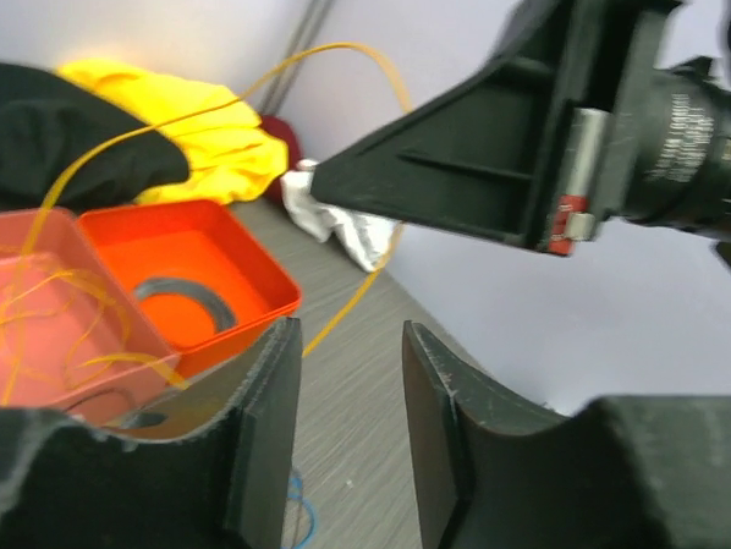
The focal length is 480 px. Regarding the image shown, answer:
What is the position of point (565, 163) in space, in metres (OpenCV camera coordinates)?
(0.067, -0.037, 0.161)

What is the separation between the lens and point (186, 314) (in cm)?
51.6

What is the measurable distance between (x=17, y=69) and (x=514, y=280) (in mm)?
710

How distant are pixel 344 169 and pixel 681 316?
64.6 cm

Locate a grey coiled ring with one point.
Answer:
(183,300)

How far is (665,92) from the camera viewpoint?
16.9cm

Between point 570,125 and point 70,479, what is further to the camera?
point 570,125

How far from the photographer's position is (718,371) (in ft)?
2.09

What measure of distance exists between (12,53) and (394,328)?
582 millimetres

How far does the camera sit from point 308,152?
90.8 centimetres

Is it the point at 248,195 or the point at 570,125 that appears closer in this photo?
the point at 570,125

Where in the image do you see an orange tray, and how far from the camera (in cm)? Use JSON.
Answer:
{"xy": [232, 254], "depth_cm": 60.7}

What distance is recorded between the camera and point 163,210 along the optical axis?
548mm

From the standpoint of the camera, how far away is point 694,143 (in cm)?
16.9

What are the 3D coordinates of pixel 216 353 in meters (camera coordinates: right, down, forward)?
(-0.146, 0.078, 0.470)

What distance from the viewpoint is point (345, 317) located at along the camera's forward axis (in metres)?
0.67

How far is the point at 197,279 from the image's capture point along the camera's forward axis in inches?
22.13

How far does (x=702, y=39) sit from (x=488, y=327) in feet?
1.55

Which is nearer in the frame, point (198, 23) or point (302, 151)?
point (198, 23)
